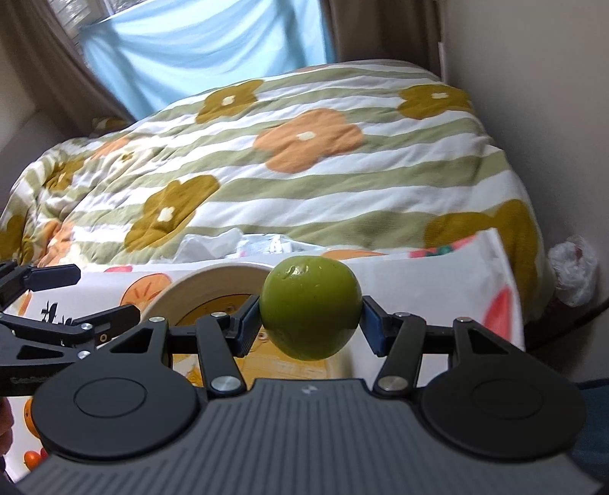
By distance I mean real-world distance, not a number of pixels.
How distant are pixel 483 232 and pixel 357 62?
3.297 feet

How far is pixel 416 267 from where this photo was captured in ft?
0.77

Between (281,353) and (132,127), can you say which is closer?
(281,353)

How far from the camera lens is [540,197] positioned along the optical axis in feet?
1.91

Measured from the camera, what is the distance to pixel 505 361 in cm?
5.5

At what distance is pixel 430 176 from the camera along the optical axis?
0.52 m

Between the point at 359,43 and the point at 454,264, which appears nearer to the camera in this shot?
the point at 454,264

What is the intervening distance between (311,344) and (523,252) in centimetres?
44.5

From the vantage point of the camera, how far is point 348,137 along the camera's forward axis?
0.67m

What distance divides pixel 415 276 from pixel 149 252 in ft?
1.83

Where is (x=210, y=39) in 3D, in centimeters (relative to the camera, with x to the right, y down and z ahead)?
(-47.4, -94.6, 108.6)

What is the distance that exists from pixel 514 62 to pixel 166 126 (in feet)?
4.01

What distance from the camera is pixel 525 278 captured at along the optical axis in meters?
0.37

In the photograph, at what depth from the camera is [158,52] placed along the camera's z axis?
1.09 m

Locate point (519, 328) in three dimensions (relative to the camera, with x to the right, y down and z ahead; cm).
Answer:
(14.8, 6.6, 14.9)

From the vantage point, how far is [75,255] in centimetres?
66.1

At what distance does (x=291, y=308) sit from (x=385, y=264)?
15.2cm

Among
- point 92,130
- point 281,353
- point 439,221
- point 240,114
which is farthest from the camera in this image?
point 92,130

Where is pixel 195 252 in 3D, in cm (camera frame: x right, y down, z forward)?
(-18.2, 3.0, 43.4)

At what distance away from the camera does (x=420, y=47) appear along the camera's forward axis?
97.3 centimetres

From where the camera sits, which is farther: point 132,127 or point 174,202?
point 132,127

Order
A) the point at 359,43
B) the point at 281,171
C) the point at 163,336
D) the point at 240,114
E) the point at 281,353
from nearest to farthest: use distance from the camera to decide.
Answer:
the point at 163,336 → the point at 281,353 → the point at 281,171 → the point at 240,114 → the point at 359,43

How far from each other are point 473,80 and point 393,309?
97.8 centimetres
